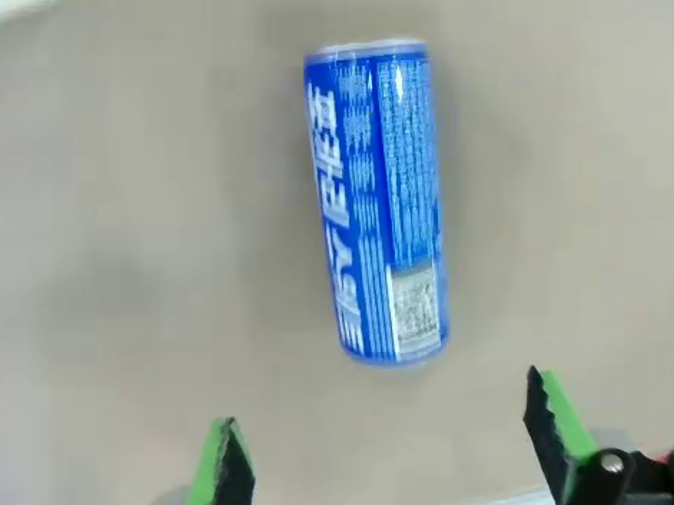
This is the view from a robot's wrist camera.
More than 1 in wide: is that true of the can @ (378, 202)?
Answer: yes
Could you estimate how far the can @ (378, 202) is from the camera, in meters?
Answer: 0.198
